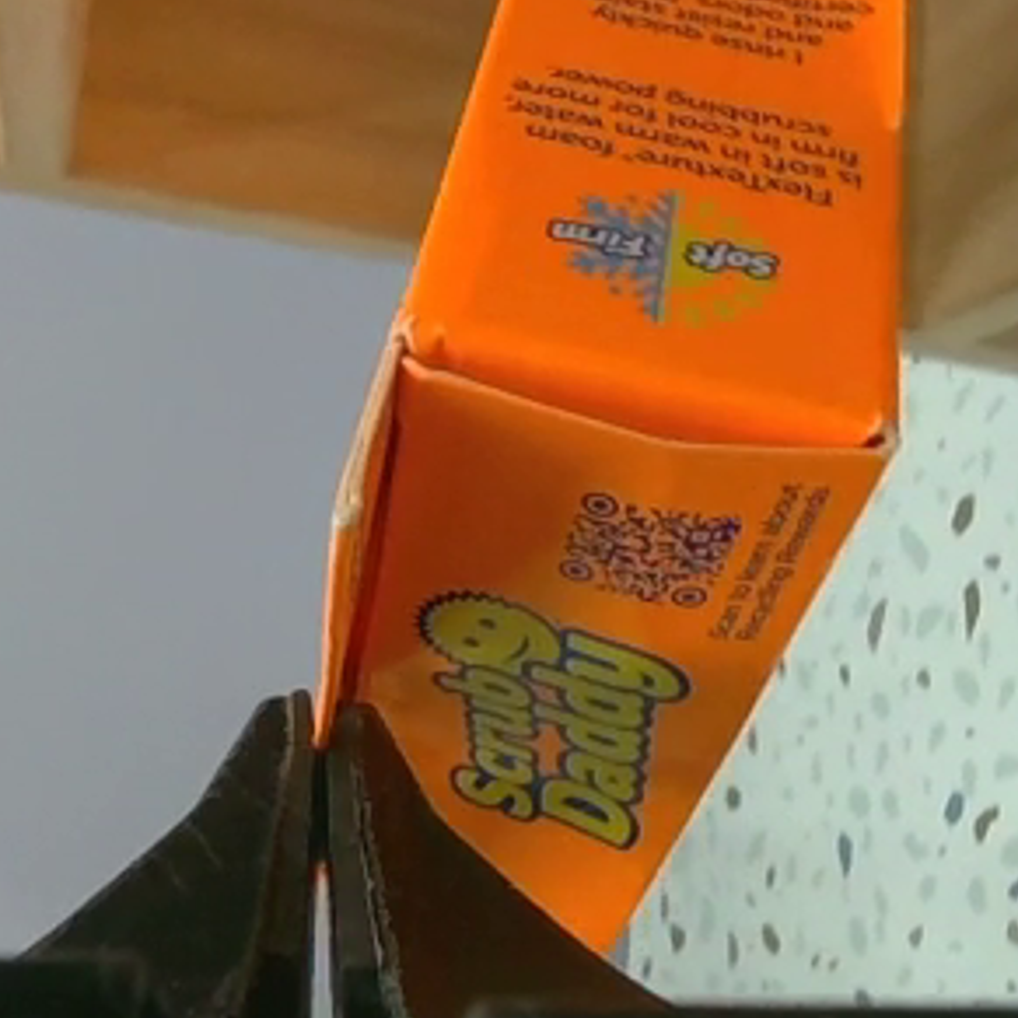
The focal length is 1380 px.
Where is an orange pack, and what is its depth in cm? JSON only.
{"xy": [631, 421], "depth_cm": 10.8}
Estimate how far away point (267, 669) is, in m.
0.95
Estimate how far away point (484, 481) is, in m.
0.12
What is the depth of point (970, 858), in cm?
59.7
